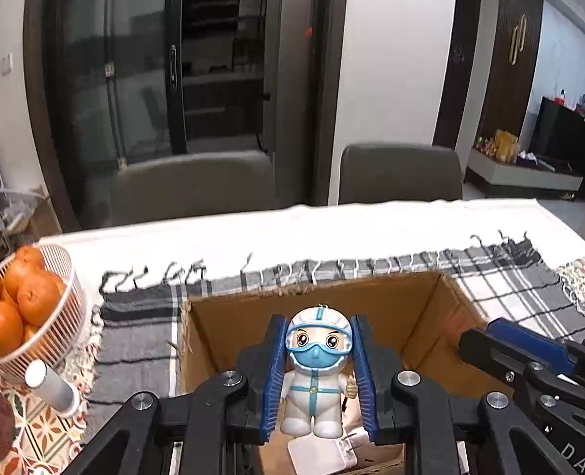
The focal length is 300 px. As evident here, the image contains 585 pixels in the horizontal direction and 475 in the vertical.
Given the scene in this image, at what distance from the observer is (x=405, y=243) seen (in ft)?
1.738

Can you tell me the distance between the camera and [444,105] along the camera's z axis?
8.865 feet

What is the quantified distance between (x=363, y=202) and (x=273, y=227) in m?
0.241

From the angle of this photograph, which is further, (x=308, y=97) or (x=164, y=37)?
(x=308, y=97)

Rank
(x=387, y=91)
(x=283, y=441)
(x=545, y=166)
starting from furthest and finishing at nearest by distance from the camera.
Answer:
(x=545, y=166), (x=387, y=91), (x=283, y=441)

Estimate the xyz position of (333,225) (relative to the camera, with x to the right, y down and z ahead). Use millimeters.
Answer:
(80, -23, 573)

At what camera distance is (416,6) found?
39.46 inches

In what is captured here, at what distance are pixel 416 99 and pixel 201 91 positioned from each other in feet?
7.777

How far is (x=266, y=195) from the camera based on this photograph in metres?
0.610

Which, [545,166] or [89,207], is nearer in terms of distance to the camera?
[89,207]

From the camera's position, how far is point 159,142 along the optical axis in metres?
1.346

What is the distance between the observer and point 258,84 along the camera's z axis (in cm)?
288.6

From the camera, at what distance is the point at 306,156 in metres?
1.655

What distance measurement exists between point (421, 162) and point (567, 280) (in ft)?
1.542

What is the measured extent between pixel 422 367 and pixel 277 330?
261 millimetres

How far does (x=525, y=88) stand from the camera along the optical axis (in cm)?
198.1

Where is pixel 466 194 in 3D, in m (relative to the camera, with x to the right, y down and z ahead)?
(1.531, -0.400, 2.281)

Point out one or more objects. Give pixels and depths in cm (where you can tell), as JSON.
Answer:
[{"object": "blue mask", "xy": [315, 357], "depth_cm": 9.6}, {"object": "open cardboard box", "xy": [226, 331], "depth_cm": 24.3}, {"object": "small white cylinder", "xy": [52, 388]}, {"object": "white plug adapter", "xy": [317, 458]}]
